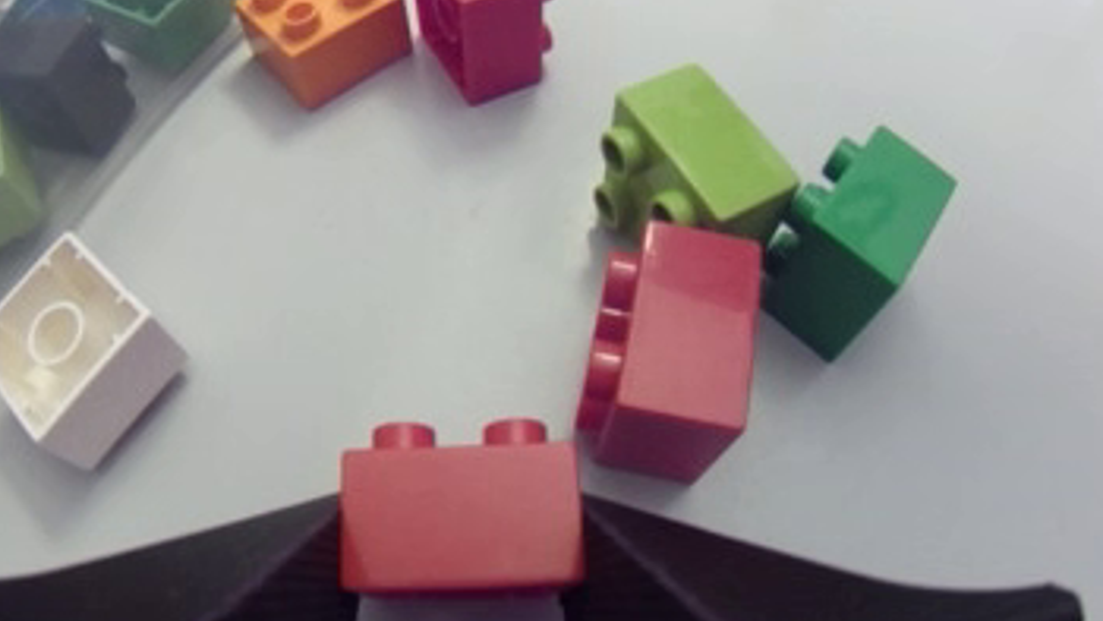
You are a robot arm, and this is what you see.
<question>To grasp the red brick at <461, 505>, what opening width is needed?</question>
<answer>1.9 cm</answer>
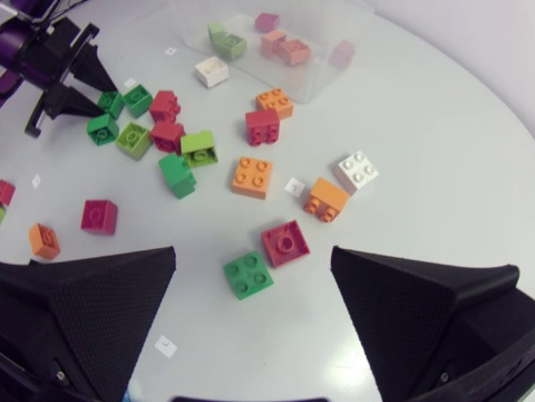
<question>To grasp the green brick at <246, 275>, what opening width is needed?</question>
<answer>3.2 cm</answer>
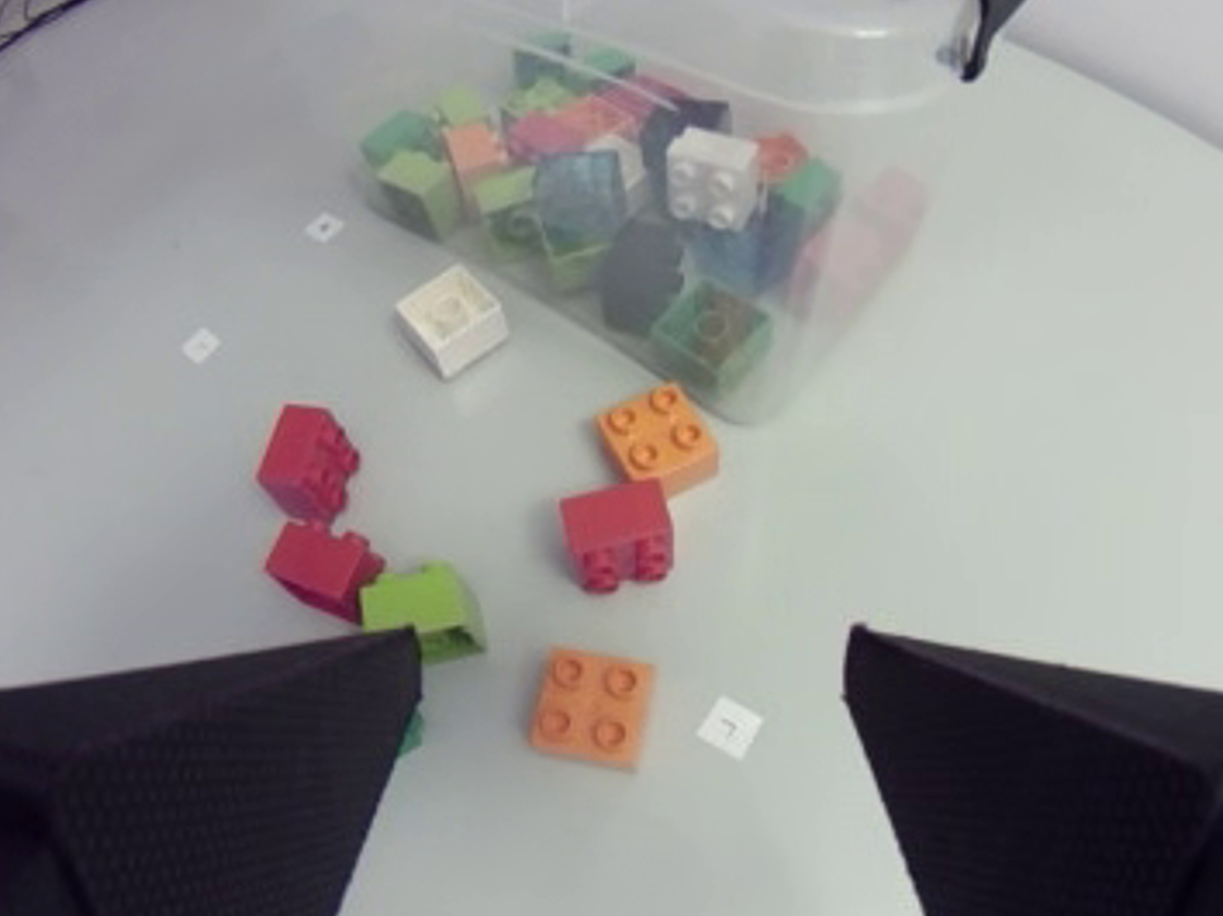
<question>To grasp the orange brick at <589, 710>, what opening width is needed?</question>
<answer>3.2 cm</answer>
